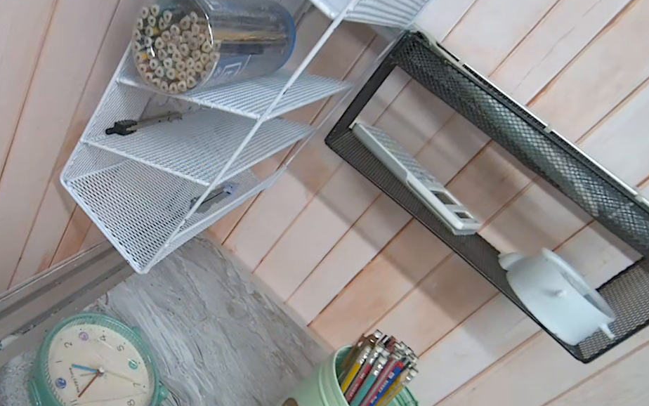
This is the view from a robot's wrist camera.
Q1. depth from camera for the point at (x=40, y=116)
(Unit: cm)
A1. Approximately 34.5cm.

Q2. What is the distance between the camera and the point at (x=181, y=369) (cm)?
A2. Approximately 51.1cm.

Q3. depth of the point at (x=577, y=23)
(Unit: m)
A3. Approximately 0.603m.

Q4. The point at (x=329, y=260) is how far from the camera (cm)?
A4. Approximately 72.6cm.

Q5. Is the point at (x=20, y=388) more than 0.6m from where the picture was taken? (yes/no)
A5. No.

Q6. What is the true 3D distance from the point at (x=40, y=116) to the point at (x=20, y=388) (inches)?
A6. Approximately 9.3in.

